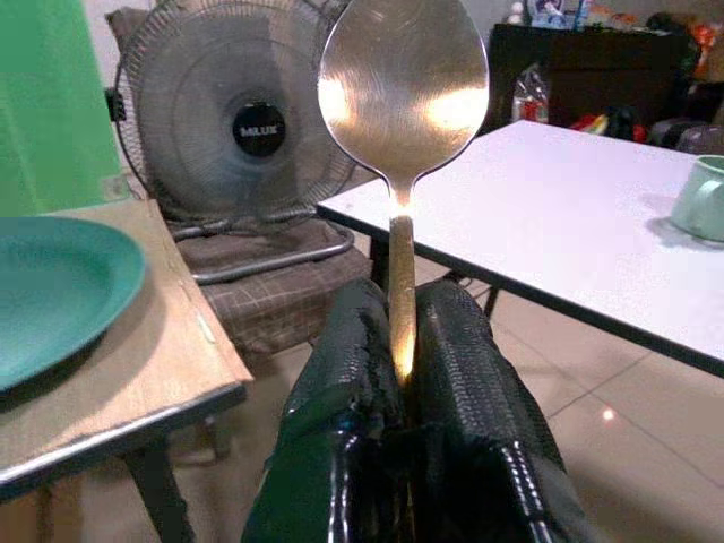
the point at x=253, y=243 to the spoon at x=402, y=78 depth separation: 83 cm
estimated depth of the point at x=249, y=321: 81 cm
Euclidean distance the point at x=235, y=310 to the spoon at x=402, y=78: 73 cm
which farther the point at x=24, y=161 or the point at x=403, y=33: the point at x=24, y=161
